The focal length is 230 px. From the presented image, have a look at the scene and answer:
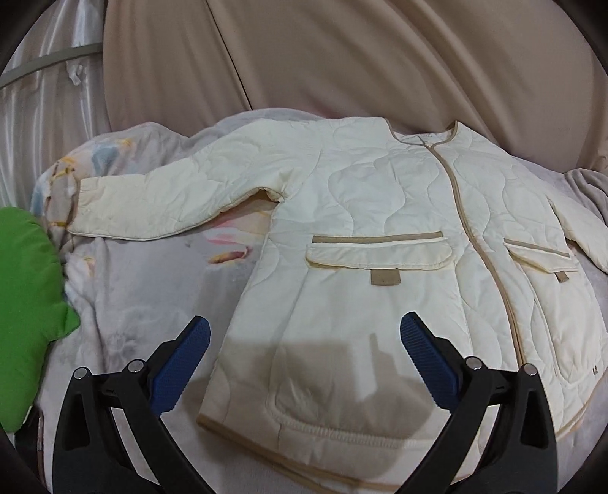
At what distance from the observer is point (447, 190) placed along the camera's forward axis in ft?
1.005

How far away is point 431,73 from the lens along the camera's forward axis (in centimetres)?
32.2

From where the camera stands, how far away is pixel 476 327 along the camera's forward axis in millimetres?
156

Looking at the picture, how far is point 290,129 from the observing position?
418 mm

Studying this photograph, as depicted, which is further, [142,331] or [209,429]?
[142,331]

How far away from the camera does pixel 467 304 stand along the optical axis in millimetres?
176

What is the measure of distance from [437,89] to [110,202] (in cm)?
68.9

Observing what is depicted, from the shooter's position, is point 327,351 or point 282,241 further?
point 282,241

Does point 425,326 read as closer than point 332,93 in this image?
Yes

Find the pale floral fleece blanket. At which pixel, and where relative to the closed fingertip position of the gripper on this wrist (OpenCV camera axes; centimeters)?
[125,304], offset (-20.8, 3.2, 8.1)

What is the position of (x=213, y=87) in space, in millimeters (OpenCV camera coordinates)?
(-207, -368, 419)

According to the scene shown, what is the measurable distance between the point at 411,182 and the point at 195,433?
39.2 centimetres

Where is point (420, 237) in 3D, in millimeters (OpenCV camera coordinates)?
(132, -12, 242)

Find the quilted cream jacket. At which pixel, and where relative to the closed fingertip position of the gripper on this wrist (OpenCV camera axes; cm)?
(379, 213), offset (9.7, -7.8, 15.5)

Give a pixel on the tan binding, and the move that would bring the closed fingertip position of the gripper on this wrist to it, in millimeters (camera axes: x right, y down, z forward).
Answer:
(474,236), offset (230, -50, 123)

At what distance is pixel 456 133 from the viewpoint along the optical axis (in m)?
0.401

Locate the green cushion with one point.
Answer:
[26,304]

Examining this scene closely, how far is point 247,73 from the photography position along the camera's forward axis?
1.304 ft

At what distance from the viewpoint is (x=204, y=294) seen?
0.226 m

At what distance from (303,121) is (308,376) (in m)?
0.445

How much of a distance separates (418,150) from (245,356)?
0.447 m
